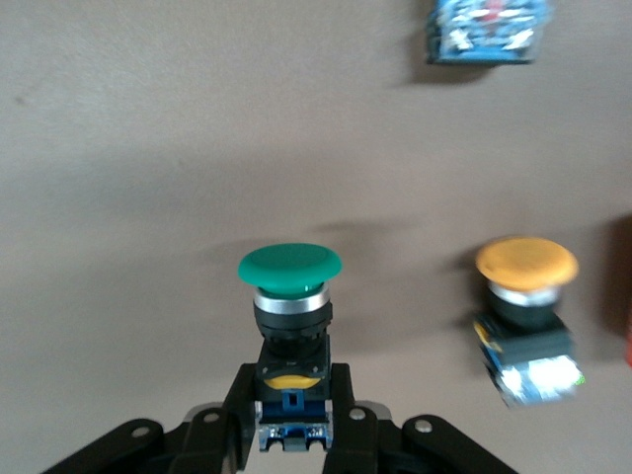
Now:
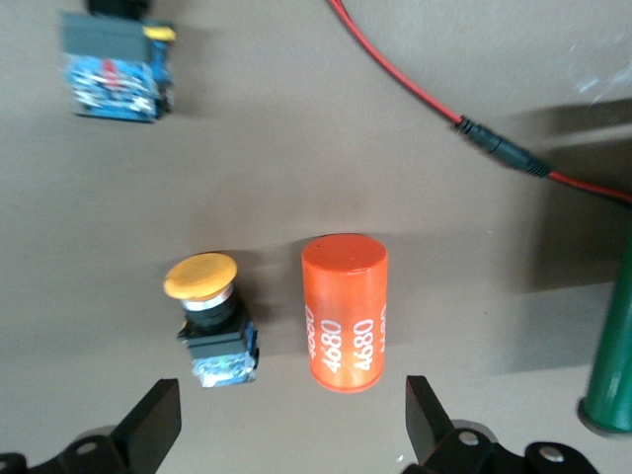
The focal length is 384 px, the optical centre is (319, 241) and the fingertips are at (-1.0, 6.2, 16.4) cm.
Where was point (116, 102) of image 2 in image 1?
[491, 40]
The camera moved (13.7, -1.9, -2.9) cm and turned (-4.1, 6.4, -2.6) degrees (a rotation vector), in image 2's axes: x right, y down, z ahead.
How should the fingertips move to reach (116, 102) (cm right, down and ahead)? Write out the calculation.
Match in image 1: (491, 40)
Lens distortion: small
Without the rotation = (491, 40) rotated by (4.1, -6.4, 2.6) degrees = (457, 21)
Parallax in x = 457 - 116 = 341 px
Pixels from centre = 457 - 319 = 138 px
Depth = (focal length * move right - pixels from centre * move ahead) / parallax = (384 * 13.7 - 138 * (-2.9)) / 341 = (5260.8 - (-400.2)) / 341 = 5661 / 341 = 16.6 cm
Right of the camera ≈ -8.9 cm
Down from the camera ≈ -6.1 cm
Offset = (right, down, depth) - fingertips = (-8.9, -6.1, 16.6) - (-1.0, 6.2, 16.4) = (-7.9, -12.3, 0.2) cm
If I closed now, would that point be between the fingertips? no
